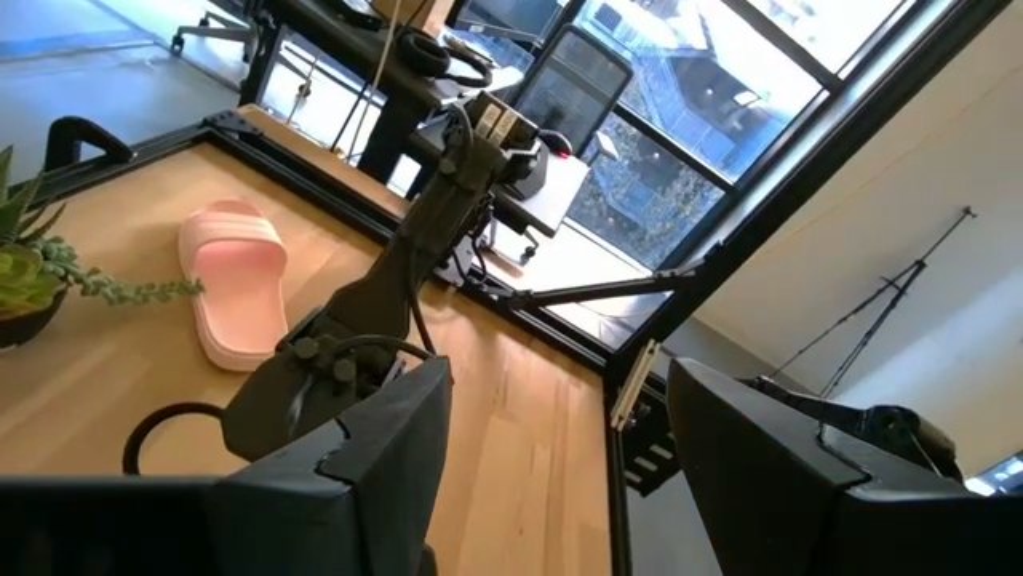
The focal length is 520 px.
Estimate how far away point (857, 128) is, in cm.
64.2
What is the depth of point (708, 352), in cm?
332.7
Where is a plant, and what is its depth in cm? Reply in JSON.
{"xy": [40, 271], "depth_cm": 38.7}
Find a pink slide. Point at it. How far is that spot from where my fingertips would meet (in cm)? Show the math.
Where the fingertips would meet: at (564, 383), depth: about 11.0 cm
Pink slide: at (232, 253), depth: about 54.8 cm
Ahead = object depth - fingertip depth = 54.8 - 11.0 = 43.8 cm
Right of the fingertips: about -31.3 cm
Down from the fingertips: about -6.1 cm
Straight-line distance = sqrt(ahead^2 + right^2 + down^2) = sqrt(43.8^2 + (-31.3)^2 + (-6.1)^2) = 54.2 cm
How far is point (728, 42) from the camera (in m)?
3.064
